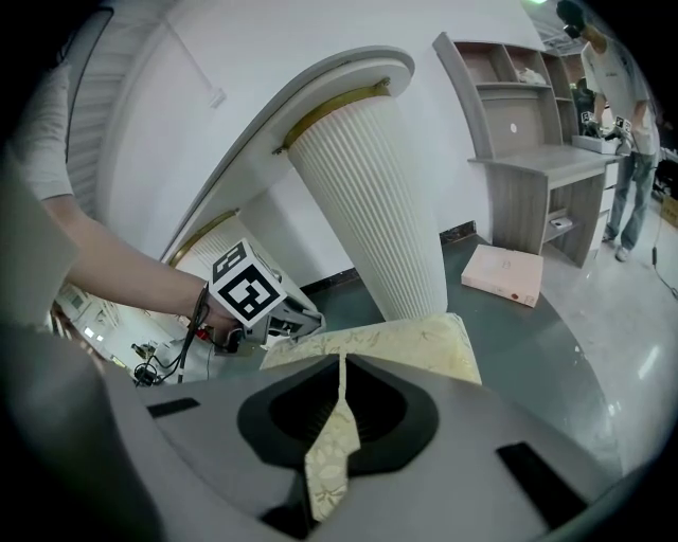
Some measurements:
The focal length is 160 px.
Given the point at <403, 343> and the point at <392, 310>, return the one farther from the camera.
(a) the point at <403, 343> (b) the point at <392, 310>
b

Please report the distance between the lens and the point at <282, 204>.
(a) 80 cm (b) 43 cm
a

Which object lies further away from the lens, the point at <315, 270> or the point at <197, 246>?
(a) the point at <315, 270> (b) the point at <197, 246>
a

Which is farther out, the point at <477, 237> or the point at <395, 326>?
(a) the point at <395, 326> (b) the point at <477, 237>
b

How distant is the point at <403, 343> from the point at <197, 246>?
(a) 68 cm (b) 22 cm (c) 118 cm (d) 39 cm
a

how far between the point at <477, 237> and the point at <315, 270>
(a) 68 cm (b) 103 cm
b

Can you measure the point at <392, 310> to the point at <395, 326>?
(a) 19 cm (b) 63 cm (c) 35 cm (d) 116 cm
c

